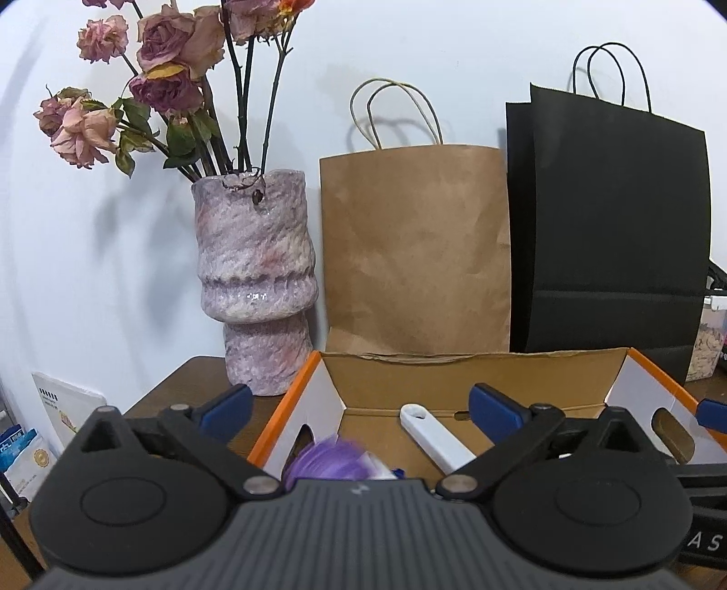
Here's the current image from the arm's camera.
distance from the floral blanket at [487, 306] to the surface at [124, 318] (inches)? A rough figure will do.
No floral blanket visible
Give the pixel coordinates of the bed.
Not in the image
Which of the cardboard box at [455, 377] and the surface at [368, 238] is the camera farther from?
The surface at [368, 238]
